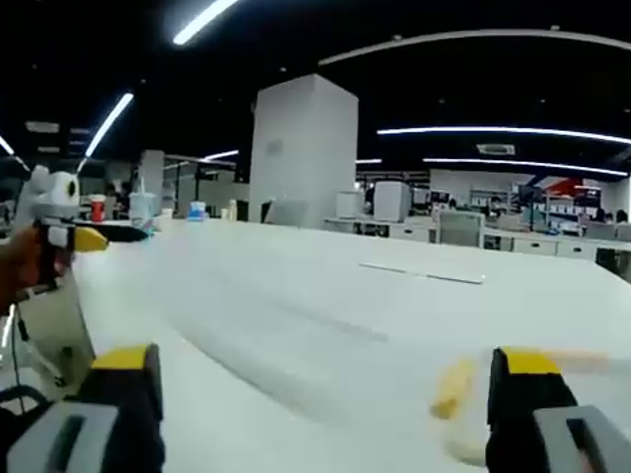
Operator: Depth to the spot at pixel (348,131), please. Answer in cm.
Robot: 392.3 centimetres
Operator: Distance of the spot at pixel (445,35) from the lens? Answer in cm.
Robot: 204.1 centimetres
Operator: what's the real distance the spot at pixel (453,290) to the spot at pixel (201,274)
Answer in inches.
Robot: 18.8 inches
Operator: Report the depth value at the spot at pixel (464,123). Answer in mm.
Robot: 4250 millimetres
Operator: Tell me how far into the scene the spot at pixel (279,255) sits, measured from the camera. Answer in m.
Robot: 0.780 metres
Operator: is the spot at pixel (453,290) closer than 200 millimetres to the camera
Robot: no
